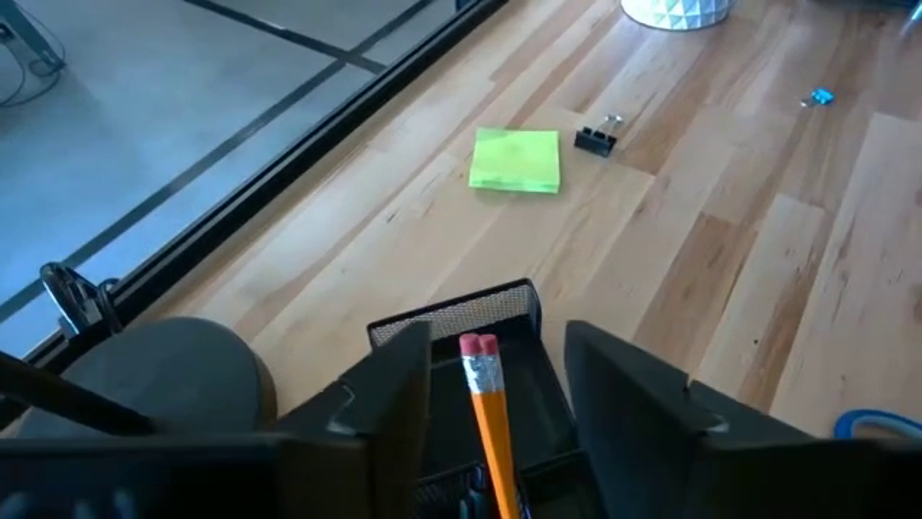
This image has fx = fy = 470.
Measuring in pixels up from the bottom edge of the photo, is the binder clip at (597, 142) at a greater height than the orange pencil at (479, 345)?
yes
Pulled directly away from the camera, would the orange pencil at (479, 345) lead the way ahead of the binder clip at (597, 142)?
no
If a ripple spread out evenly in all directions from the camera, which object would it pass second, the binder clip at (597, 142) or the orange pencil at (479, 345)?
the binder clip
